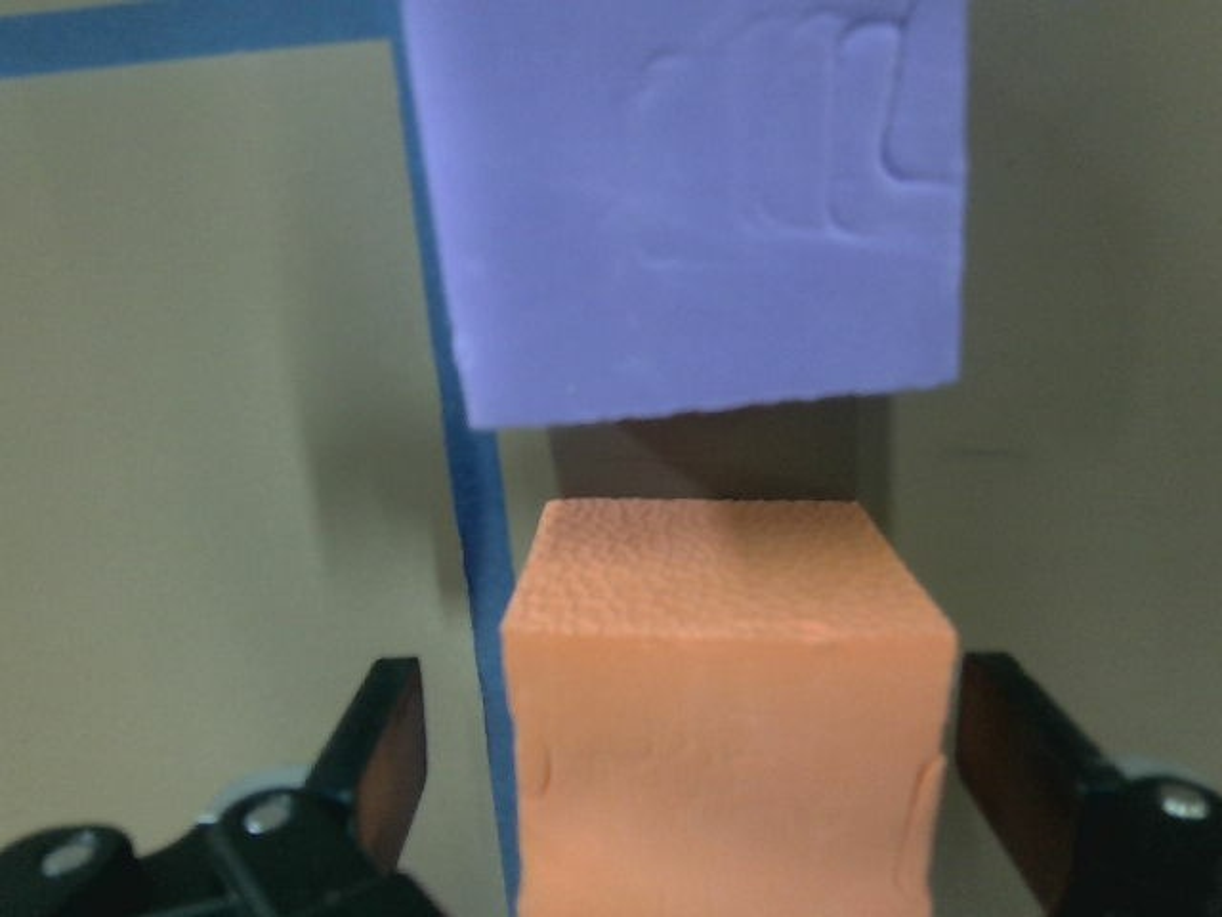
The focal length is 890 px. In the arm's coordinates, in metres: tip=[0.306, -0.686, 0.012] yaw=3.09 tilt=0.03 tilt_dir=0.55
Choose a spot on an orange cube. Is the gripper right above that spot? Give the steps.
Orange cube: pixel (726, 709)
Spot straight below the gripper: (690, 672)
Error right in the image ≈ 0.004 m
Error up in the image ≈ 0.014 m, after correcting for the viewing angle (in raw pixels, the point is below the landing spot)
Image right, in the arm's axes = (cos(yaw), sin(yaw)) = (cos(3.09), sin(3.09)) = (-0.999, 0.052)
Image up, in the arm's axes = (-sin(yaw), cos(yaw)) = (-0.052, -0.999)
Move = error right × image right + error up × image up = 0.004 × (-0.999, 0.052) + 0.014 × (-0.052, -0.999) = (-0.005, -0.014) m
Goal = tip + move = (0.306, -0.686) + (-0.005, -0.014) = (0.301, -0.700) m
Distance to move = √((-0.005)² + (-0.014)²) = 0.015 m
Lined up (within 0.02 m)? 0.015 < 0.02, so yes
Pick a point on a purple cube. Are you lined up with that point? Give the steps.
Purple cube: pixel (688, 213)
Spot straight below the gripper: (690, 672)
Error right in the image ≈ -0.001 m
Error up in the image ≈ 0.077 m
Image right, in the arm's axes = (cos(yaw), sin(yaw)) = (cos(3.09), sin(3.09)) = (-0.999, 0.052)
Image up, in the arm's axes = (-sin(yaw), cos(yaw)) = (-0.052, -0.999)
Move = error right × image right + error up × image up = -0.001 × (-0.999, 0.052) + 0.077 × (-0.052, -0.999) = (-0.003, -0.077) m
Goal = tip + move = (0.306, -0.686) + (-0.003, -0.077) = (0.303, -0.763) m
Distance to move = √((-0.003)² + (-0.077)²) = 0.077 m
Lined up (within 0.02 m)? 0.077 ≥ 0.02, so no
